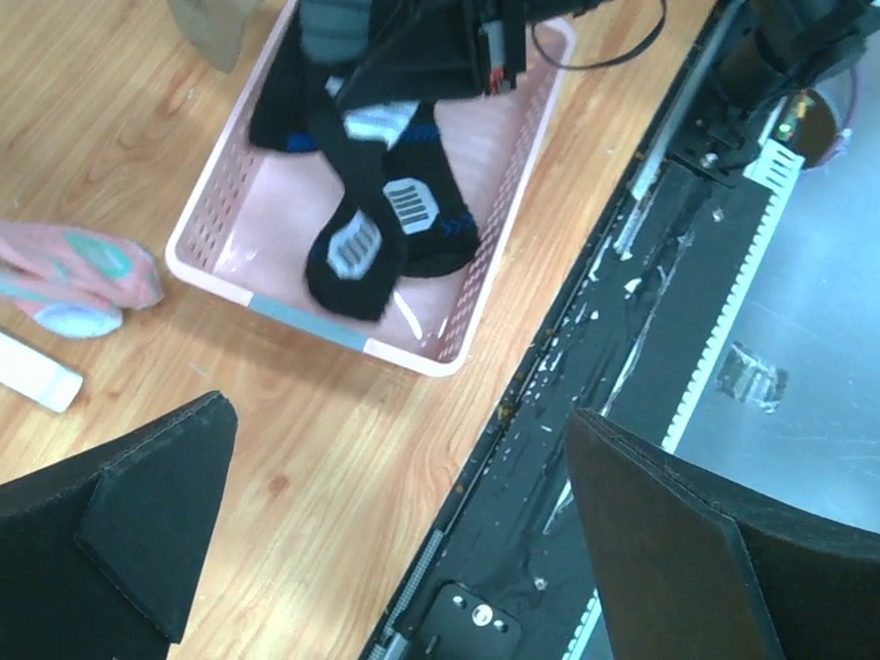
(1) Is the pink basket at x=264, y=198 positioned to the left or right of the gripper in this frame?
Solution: Left
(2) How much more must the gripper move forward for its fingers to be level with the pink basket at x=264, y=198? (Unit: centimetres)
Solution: 31.0 cm
